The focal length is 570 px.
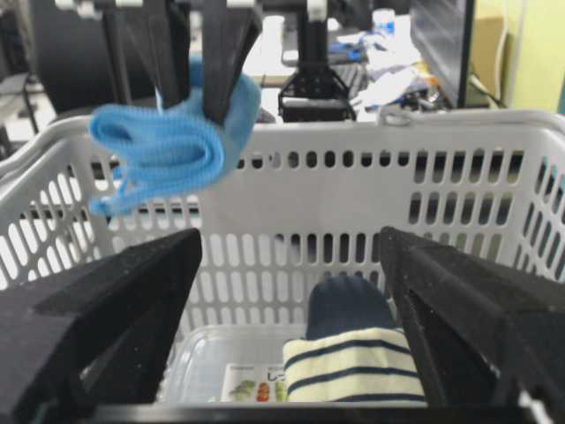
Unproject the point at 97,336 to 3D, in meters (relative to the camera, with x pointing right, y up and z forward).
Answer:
(-0.030, -0.019, 0.094)

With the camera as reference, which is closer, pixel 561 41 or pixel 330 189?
pixel 330 189

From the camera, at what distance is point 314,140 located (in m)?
0.413

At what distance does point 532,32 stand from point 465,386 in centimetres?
143.2

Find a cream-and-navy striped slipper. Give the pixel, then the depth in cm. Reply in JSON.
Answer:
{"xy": [353, 362], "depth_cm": 33.5}

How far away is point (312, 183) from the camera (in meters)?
0.432

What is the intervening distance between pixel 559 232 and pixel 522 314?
35.1cm

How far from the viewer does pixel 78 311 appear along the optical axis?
3.50 inches

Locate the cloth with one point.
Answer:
[169, 146]

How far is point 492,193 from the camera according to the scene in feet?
1.433

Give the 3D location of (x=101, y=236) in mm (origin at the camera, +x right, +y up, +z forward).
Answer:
(-137, -12, 443)

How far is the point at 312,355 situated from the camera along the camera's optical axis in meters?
0.343

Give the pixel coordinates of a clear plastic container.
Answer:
(230,354)

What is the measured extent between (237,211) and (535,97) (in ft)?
3.769

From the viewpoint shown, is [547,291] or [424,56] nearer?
[547,291]

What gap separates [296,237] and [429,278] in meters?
0.360

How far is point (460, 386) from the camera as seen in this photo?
0.383 ft

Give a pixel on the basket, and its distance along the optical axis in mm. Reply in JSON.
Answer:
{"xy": [353, 142], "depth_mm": 414}

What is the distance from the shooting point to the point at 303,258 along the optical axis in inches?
17.80

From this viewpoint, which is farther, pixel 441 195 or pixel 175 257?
pixel 441 195

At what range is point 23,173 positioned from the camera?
0.366 meters
